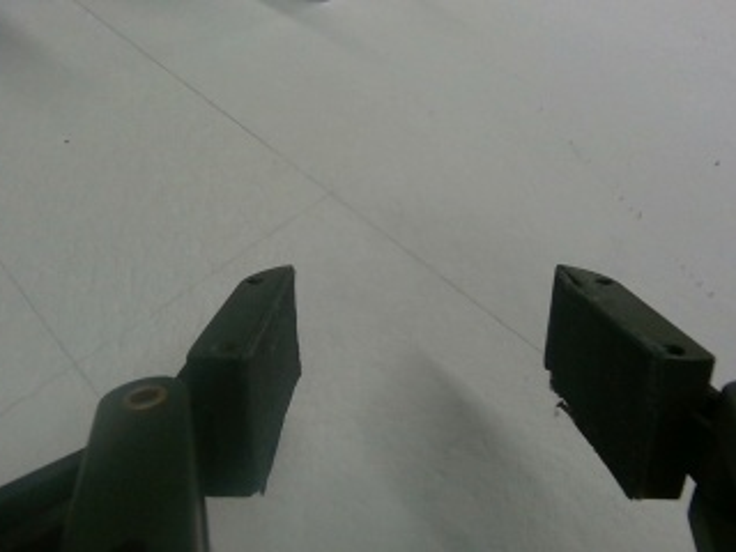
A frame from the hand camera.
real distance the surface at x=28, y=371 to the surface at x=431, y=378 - 107mm
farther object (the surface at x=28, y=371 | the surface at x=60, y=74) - The surface at x=60, y=74
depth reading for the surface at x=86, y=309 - 145mm
